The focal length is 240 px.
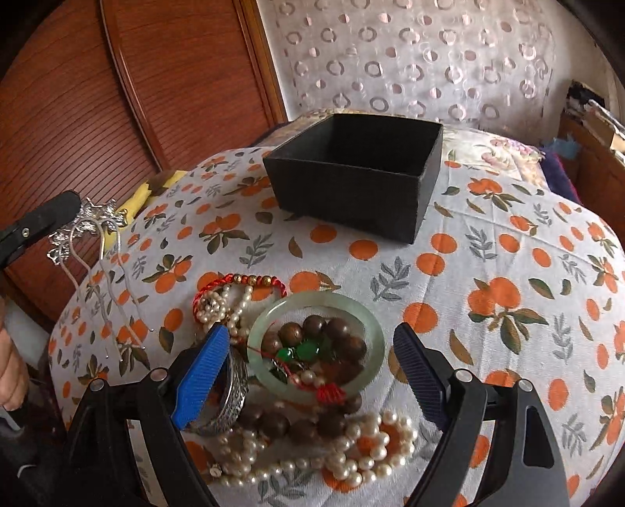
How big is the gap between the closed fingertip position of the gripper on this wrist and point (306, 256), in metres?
0.066

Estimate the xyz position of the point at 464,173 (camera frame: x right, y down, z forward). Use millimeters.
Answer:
(169, -99, 214)

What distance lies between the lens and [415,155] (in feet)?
0.701

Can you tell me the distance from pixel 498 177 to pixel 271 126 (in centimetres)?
129.4

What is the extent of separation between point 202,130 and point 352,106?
1.472 m

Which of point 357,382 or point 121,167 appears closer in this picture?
point 357,382

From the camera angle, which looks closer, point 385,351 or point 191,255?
point 385,351

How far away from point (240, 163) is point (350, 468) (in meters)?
0.380

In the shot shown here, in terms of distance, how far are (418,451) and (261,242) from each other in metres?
0.188

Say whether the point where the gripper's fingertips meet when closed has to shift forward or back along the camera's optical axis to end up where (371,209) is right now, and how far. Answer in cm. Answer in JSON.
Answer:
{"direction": "forward", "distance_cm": 3.0}

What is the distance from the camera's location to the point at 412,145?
0.210m

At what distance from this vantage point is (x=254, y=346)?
116 mm

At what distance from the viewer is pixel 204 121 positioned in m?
0.825

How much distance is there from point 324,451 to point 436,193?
22.3 cm

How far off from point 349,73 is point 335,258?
2082 mm

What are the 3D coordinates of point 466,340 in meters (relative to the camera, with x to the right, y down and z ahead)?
(0.089, 0.045, 0.113)

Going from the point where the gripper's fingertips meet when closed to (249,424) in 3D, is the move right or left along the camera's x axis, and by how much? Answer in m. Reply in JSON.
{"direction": "left", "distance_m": 0.032}

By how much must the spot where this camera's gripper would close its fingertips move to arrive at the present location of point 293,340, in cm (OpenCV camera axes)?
(-1.1, 0.6, -0.2)

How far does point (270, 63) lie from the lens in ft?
5.211

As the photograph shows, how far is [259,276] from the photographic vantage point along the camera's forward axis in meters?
0.166

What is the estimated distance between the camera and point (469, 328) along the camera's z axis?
4.59 inches

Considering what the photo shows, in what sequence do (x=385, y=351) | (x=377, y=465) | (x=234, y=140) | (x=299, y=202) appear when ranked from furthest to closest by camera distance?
1. (x=234, y=140)
2. (x=299, y=202)
3. (x=385, y=351)
4. (x=377, y=465)

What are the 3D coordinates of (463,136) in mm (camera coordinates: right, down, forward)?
(717, -596, 849)

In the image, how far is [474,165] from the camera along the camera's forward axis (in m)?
0.694

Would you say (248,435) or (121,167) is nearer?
(248,435)

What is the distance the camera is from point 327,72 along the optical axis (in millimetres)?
1575

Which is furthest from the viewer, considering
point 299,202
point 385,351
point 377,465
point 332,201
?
point 299,202
